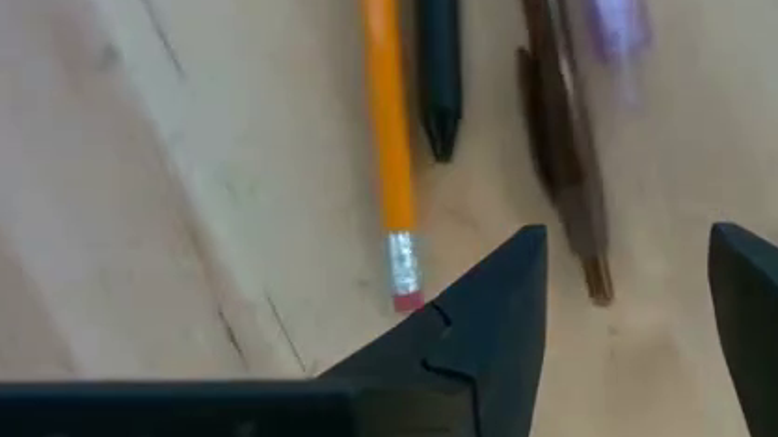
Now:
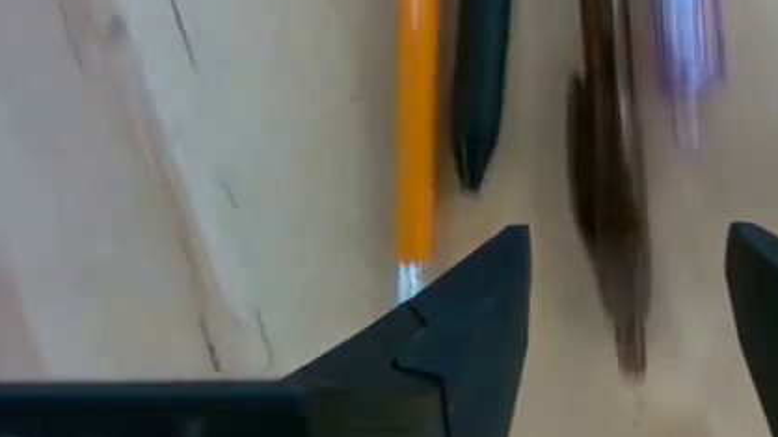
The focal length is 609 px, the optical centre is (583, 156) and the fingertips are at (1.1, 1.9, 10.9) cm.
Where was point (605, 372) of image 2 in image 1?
[578, 306]
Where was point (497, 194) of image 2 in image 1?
[466, 160]
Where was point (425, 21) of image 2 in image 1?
[386, 18]
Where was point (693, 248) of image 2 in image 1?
[641, 188]
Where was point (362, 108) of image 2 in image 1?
[339, 101]
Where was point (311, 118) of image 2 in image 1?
[295, 115]
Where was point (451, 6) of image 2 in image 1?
[407, 3]
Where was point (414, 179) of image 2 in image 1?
[392, 158]
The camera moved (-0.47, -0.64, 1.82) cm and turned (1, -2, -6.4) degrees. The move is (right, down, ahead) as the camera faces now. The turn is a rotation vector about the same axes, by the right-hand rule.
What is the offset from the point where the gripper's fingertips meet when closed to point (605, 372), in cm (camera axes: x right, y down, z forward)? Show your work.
Same point in image 1: (578, 306)
Lens distortion: small
With the camera's turn undone = (578, 306) rotated by (-1, 2, 6.4) degrees = (582, 317)
Disparity in y = 317 - 372 = -55 px
Pixels from centre = 317 - 156 = 161 px
Depth = (focal length · move down - pixels from centre · move ahead) / disparity = (609 · (-0.64) - 161 · 1.82) / (-55) = (-389.76 - 293.02) / (-55) = -682.78 / (-55) = 12.4 cm
Right of the camera = (x - centre x) · depth / focal length = (605 - 583) · 12.4 / 609 = 0.4 cm
Down from the camera = (y - centre y) · depth / focal length = (372 - 156) · 12.4 / 609 = 4.4 cm
Offset = (right, down, depth) - fingertips = (0.4, 4.4, 12.4) - (1.1, 1.9, 10.9) = (-0.7, 2.5, 1.5) cm
Would closing now pinch that exact spot? no
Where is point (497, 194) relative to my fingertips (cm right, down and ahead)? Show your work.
Same point in image 1: (466, 160)
Lens distortion: small
With the camera's turn undone = (466, 160) rotated by (-1, 2, 6.4) degrees = (488, 159)
Disparity in y = 159 - 194 = -35 px
Pixels from centre = 159 - 156 = 3 px
Depth = (focal length · move down - pixels from centre · move ahead) / disparity = (609 · (-0.64) - 3 · 1.82) / (-35) = (-389.76 - 5.46) / (-35) = -395.22 / (-35) = 11.3 cm
Right of the camera = (x - centre x) · depth / focal length = (497 - 583) · 11.3 / 609 = -1.6 cm
Down from the camera = (y - centre y) · depth / focal length = (194 - 156) · 11.3 / 609 = 0.7 cm
Offset = (right, down, depth) - fingertips = (-1.6, 0.7, 11.3) - (1.1, 1.9, 10.9) = (-2.7, -1.2, 0.4) cm
Would closing now pinch that exact spot? maybe
